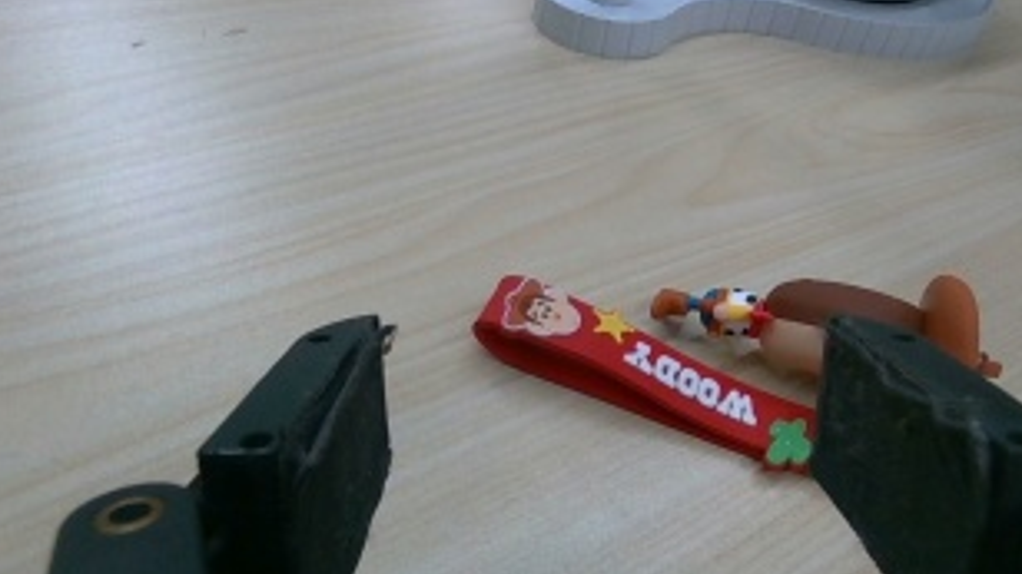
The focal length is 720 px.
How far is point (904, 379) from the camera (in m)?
0.080
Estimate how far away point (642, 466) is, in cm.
15.5
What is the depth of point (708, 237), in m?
0.211
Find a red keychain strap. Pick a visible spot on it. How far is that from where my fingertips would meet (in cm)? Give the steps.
Where the fingertips would meet: pixel (605, 359), depth ≈ 11.4 cm
Red keychain strap: pixel (565, 340), depth ≈ 16.0 cm
Forward = object depth − fingertip depth = 16.0 − 11.4 = 4.6 cm
Right of the fingertips ≈ -0.5 cm
Down from the fingertips ≈ -0.1 cm
Total distance = √(forward² + right² + down²) = √(4.6² + (-0.5)² + (-0.1)²) = 4.6 cm
